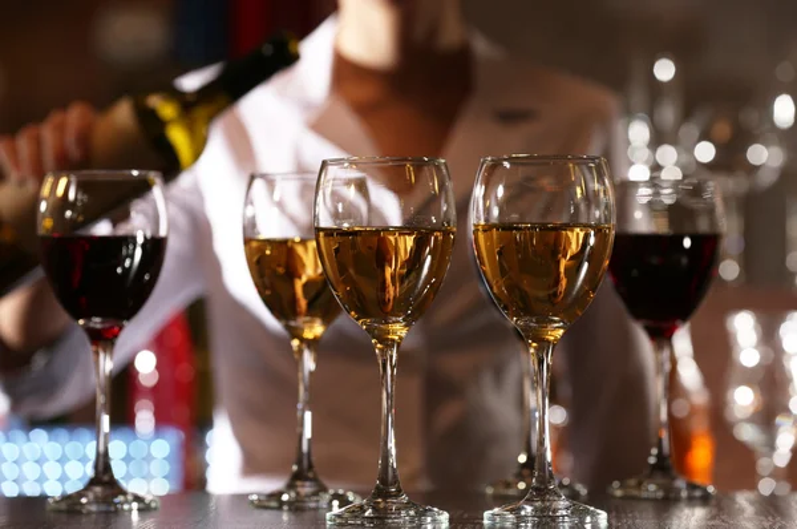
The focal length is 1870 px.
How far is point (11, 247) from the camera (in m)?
1.374
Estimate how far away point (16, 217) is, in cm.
133.2
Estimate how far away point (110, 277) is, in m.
1.082
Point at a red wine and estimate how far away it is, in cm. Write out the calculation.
Location: (102, 277)
Edge pixels: (48, 277), (157, 277)
Apparent span = 157 - 48 = 109 px
True span ≈ 6.3 cm
Depth = focal length * true span / apparent span = 1870 * 6.3 / 109 = 108.1 cm
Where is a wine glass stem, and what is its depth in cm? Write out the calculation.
Location: (387, 420)
Edge pixels: (387, 338), (388, 497)
Apparent span = sqrt((388 - 387)^2 + (497 - 338)^2) = 159 px
True span ≈ 8.3 cm
Depth = focal length * true span / apparent span = 1870 * 8.3 / 159 = 97.6 cm
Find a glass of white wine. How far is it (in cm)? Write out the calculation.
Location: (542, 285)
Edge pixels: (542, 157), (545, 524)
Apparent span = sqrt((545 - 542)^2 + (524 - 157)^2) = 367 px
True span ≈ 19.2 cm
Depth = focal length * true span / apparent span = 1870 * 19.2 / 367 = 97.8 cm
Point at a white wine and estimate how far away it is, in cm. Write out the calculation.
Location: (542, 271)
Edge pixels: (480, 267), (605, 273)
Apparent span = sqrt((605 - 480)^2 + (273 - 267)^2) = 125 px
True span ≈ 6.5 cm
Depth = focal length * true span / apparent span = 1870 * 6.5 / 125 = 97.2 cm
